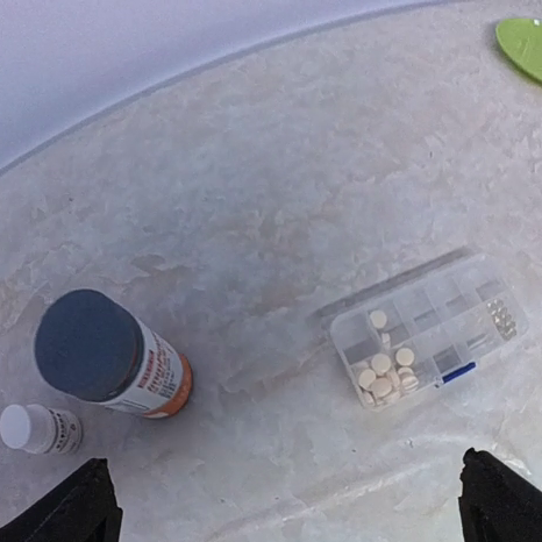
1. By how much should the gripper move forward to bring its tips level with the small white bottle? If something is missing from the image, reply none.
88 mm
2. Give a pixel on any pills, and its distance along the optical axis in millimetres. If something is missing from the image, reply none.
<384, 365>, 262 mm
